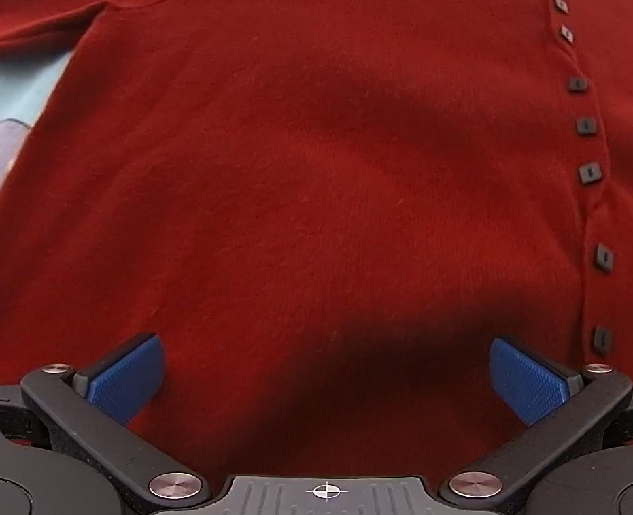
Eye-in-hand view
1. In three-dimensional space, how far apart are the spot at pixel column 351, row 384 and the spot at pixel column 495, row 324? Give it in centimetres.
5.2 cm
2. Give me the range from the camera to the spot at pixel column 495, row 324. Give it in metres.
0.165 m
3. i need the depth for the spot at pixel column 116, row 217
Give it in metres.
0.186 m
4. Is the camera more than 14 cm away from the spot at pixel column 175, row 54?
Yes
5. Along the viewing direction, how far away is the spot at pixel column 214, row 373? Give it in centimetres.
15.9 cm
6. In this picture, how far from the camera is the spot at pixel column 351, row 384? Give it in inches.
6.3 in
